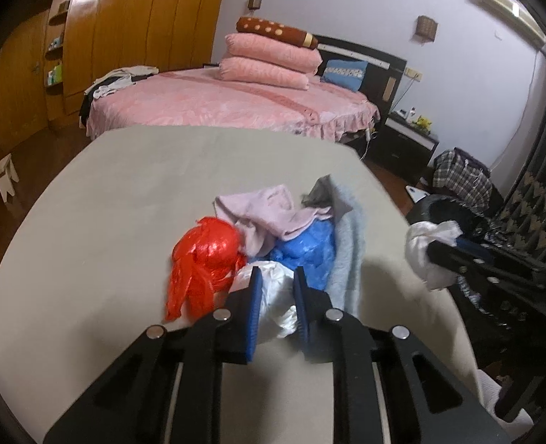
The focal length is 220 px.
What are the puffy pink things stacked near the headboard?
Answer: They are pillows.
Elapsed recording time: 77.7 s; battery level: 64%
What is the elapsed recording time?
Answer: The elapsed recording time is 77.7 s.
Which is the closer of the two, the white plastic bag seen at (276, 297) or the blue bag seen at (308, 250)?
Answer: white plastic bag
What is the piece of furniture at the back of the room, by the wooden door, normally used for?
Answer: It is normally used for sleeping or resting.
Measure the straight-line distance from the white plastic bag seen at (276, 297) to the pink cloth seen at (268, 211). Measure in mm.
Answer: 103
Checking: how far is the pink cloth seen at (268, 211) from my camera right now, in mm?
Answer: 206
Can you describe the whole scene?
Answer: A pale table in a bedroom holds a pile of crumpled bags in several colours, with black gripper jaws reaching in from the bottom and the right. Behind the table there is a bed with pink bedding, a dark nightstand and a wall lamp.
